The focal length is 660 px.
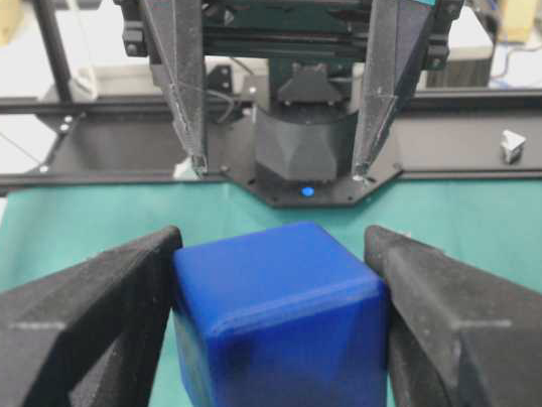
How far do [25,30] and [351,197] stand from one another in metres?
1.69

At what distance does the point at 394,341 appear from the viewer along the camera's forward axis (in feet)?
0.42

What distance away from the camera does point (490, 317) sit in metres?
0.09

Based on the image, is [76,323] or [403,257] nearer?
[76,323]

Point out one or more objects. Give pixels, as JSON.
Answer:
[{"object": "blue block", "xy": [277, 328]}]

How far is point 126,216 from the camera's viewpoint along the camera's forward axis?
26.61 inches

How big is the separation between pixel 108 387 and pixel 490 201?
0.61 meters

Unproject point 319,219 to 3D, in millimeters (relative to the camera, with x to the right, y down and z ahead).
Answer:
(49, 16, 662)

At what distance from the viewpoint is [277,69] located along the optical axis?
0.64 meters

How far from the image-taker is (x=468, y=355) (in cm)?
8.3

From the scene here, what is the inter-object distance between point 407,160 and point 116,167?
32.4cm

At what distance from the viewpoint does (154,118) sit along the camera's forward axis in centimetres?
80.9

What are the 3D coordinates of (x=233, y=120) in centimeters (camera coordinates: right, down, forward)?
(-4.4, -9.7, 77.3)

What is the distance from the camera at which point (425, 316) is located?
10.1 cm

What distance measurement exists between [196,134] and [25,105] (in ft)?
2.11

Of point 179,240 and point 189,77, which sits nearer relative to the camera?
point 179,240

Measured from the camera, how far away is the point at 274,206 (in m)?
0.67

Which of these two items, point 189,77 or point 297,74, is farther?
point 297,74
